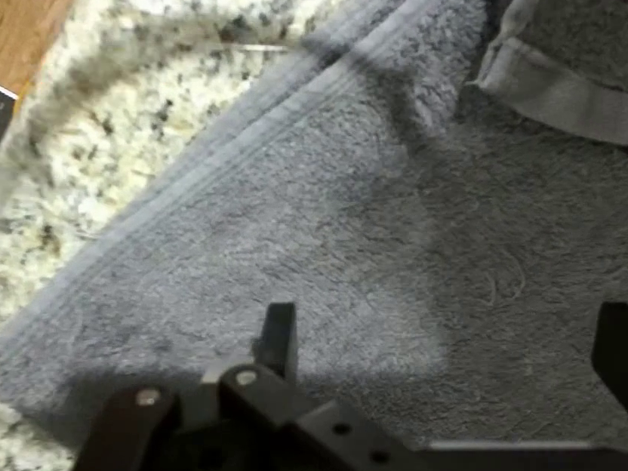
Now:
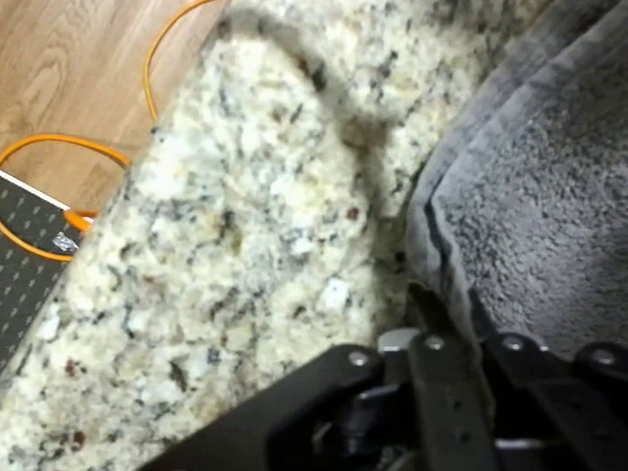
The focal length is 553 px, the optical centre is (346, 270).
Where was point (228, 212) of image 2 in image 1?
[47, 226]
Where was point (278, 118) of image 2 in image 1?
[78, 157]
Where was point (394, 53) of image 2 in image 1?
[169, 102]
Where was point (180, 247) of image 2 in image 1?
[13, 252]
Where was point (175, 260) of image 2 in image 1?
[11, 261]
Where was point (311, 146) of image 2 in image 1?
[107, 176]
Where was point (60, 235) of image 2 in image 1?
hidden
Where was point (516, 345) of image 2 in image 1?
on the gripper
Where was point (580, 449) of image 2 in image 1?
on the gripper
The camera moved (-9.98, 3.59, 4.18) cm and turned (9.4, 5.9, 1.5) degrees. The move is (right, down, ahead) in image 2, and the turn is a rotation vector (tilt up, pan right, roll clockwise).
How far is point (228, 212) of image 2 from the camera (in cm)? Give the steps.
Same point in image 1: (47, 226)
Lens distortion: small
Corrected for the turn = (47, 226) rotated by (-9.4, -5.9, -1.5) degrees = (-32, 326)
Parallax in x = -32 - 228 = -260 px
Pixels from centre = -32 - 346 = -378 px
Depth = (focal length · move right - pixels from centre · move ahead) / parallax = (553 · (-9.98) - (-378) · 4.18) / (-260) = (-5518.94 - (-1580.04)) / (-260) = -3938.9 / (-260) = 15.1 cm
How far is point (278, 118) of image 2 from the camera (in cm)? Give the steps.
Same point in image 1: (78, 157)
Lens distortion: small
Corrected for the turn = (78, 157) rotated by (-9.4, -5.9, -1.5) degrees = (8, 254)
Parallax in x = 8 - 278 = -270 px
Pixels from centre = 8 - 346 = -338 px
Depth = (focal length · move right - pixels from centre · move ahead) / parallax = (553 · (-9.98) - (-338) · 4.18) / (-270) = (-5518.94 - (-1412.84)) / (-270) = -4106.1 / (-270) = 15.2 cm
